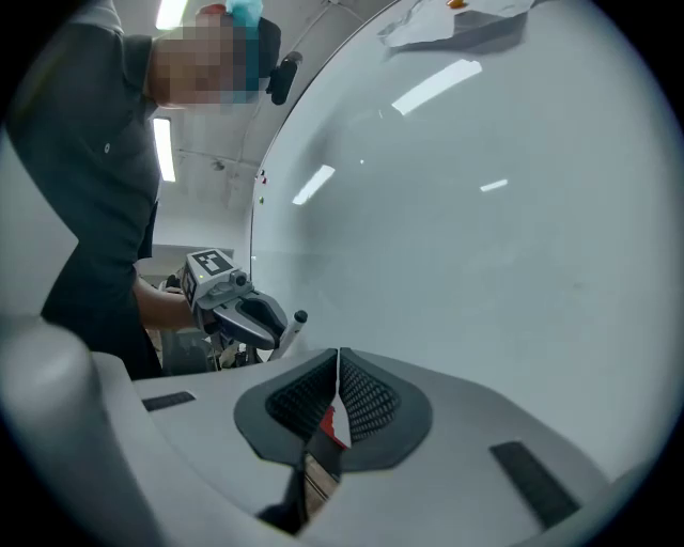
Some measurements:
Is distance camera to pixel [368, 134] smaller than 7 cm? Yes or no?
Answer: No
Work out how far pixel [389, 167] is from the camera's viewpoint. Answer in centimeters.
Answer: Roughly 14.6 cm
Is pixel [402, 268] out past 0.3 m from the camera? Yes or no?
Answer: No
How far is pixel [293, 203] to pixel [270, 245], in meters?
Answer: Roughly 0.177 m
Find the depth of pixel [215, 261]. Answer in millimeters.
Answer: Roughly 226 mm
